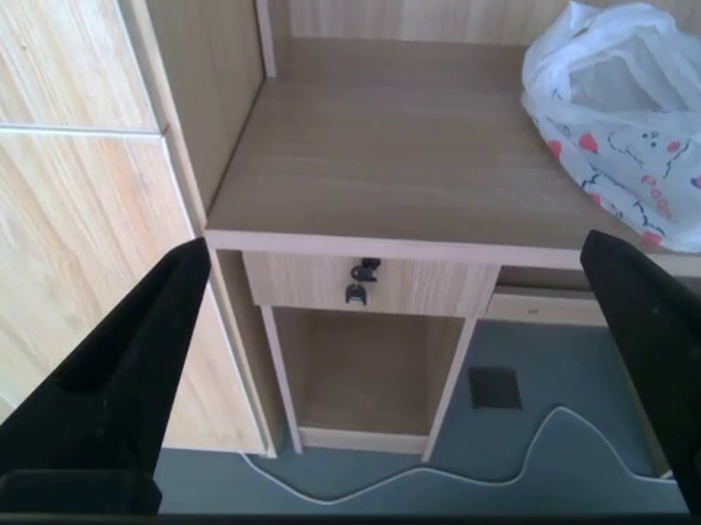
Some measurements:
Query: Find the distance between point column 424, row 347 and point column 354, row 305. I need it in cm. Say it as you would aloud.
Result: fifty-one centimetres
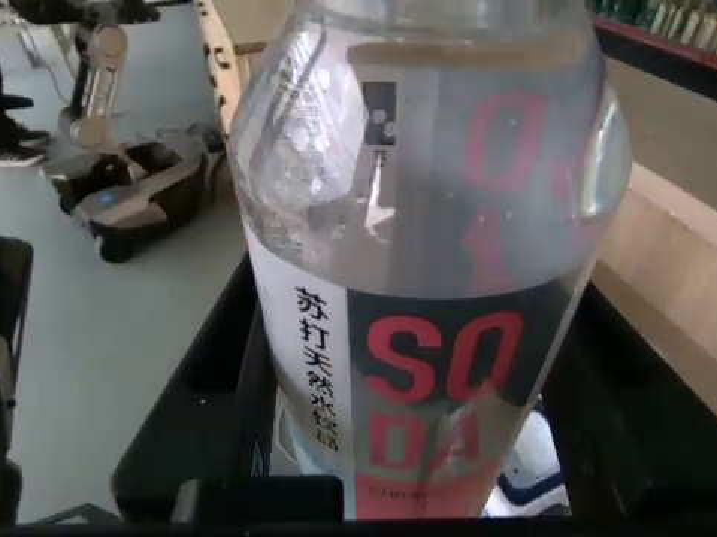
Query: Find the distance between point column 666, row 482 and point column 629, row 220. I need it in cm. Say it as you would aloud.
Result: sixty-eight centimetres
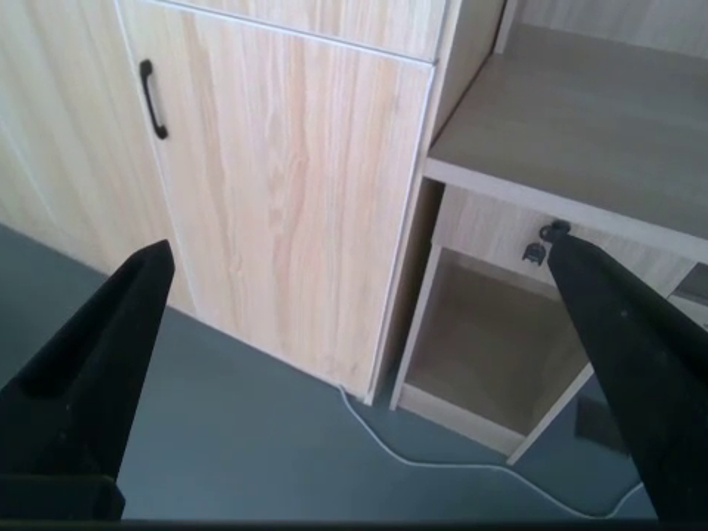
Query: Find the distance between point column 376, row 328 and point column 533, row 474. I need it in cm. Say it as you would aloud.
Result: fifty centimetres
